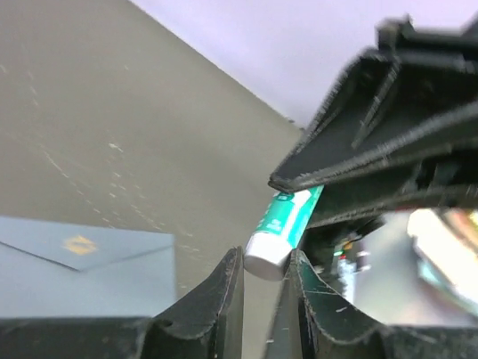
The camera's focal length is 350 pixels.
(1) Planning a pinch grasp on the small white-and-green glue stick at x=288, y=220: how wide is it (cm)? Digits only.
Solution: 1.8
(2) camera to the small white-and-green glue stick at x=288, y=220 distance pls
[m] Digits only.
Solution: 0.144
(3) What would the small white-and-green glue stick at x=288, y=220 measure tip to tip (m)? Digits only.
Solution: 0.040
